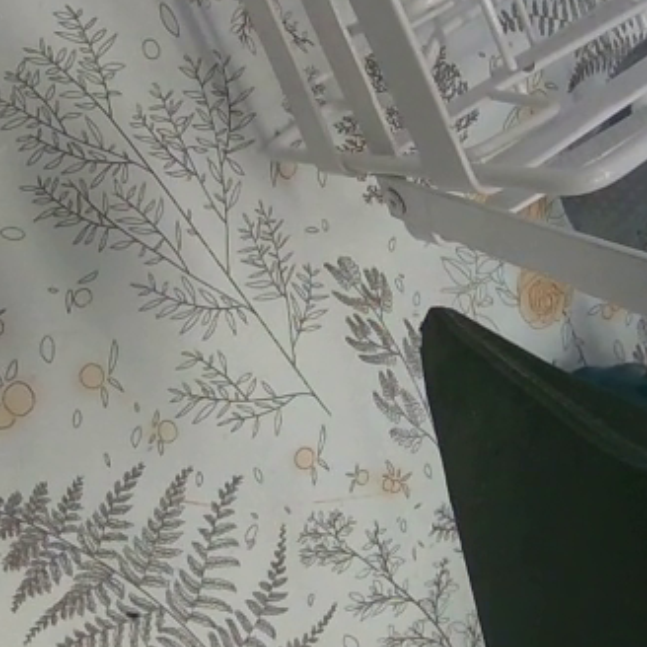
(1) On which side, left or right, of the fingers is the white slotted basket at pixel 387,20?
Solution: right
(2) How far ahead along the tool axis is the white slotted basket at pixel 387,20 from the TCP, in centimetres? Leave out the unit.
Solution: 5.0
